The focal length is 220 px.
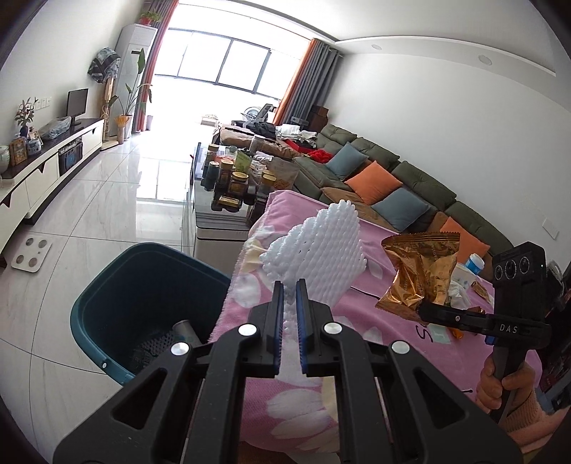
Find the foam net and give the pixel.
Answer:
[317,250]

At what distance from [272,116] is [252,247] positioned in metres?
3.820

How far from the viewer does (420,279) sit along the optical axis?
0.679ft

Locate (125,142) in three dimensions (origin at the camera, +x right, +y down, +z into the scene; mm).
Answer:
(-2239, -1194, 2222)

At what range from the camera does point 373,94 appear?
2.476 metres

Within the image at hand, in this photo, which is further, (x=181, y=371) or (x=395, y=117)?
(x=395, y=117)

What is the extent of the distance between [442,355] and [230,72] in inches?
205.46

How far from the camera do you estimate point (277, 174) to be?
3.837 ft

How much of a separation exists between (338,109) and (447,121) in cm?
192.5

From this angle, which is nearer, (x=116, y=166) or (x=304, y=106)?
(x=116, y=166)

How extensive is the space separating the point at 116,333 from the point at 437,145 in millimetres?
2503

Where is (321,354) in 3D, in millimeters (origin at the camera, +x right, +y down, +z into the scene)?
(12, 45, 70)

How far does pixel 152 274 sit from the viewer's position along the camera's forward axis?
0.926 feet

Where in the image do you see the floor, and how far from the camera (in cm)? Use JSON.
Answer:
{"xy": [106, 199], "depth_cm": 126.8}

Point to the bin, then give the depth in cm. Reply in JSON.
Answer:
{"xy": [106, 303], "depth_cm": 19.3}

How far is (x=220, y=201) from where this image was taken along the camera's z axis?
3.298ft

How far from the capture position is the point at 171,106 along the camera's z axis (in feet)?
11.878

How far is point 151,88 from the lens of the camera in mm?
2302

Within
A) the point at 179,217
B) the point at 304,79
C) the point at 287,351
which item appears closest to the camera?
the point at 287,351

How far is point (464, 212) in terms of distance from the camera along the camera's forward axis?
4.494ft
